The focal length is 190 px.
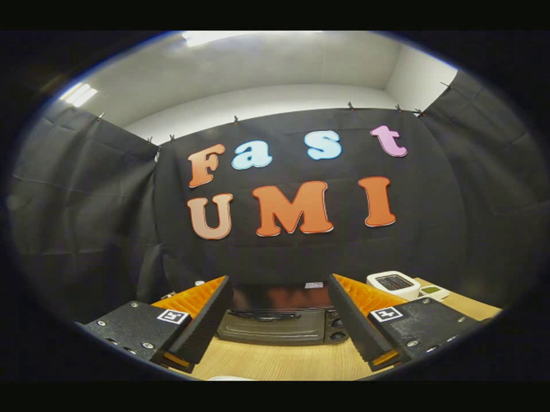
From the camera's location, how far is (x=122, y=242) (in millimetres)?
777

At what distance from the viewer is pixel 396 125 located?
2.655 ft

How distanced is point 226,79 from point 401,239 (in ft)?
8.44

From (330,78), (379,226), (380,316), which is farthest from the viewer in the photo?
(330,78)

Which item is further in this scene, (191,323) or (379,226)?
(379,226)

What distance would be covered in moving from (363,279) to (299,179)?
60.0 cm

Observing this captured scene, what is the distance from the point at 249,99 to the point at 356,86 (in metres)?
1.54

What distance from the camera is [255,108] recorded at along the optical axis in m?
1.91

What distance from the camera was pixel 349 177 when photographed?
79.5cm

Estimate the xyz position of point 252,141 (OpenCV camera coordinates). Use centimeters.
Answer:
(-12.0, -38.8, 92.9)

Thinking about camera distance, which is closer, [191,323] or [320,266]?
[191,323]

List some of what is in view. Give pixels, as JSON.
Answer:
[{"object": "white wall band", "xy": [264, 106]}, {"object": "toaster oven", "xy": [275, 317]}, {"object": "small white dish", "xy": [433, 292]}, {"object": "bright light strip", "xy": [78, 94]}, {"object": "pale ceiling", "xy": [252, 63]}, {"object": "wooden table", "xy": [281, 360]}]

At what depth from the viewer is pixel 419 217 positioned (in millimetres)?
707

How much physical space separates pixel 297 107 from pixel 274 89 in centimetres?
50.2

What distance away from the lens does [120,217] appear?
78.4 centimetres

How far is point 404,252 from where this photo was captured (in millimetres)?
694

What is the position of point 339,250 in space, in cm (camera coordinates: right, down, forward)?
(27.8, 22.2, 75.7)

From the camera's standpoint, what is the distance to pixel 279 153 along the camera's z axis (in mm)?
887
